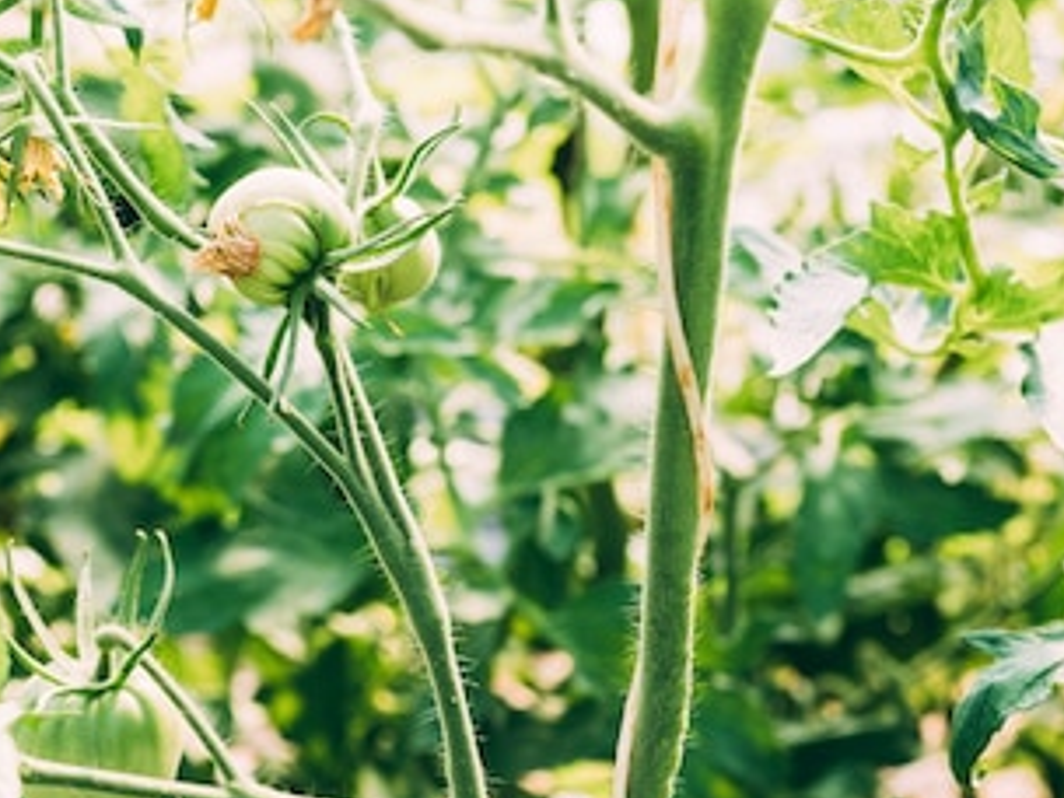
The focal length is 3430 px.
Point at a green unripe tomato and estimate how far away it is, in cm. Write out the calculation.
Pixel: (99, 747)
Endpoints: (22, 782), (180, 719)
Size in pixels = √((180 - 22)² + (782 - 719)²) = 170 px
True size ≈ 3.4 cm
Depth = focal length × true size / size in pixels = 3430 × 3.4 / 170 = 68.6 cm
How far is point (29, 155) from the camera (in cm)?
74.4
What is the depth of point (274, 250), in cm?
67.4
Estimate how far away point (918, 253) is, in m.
0.752
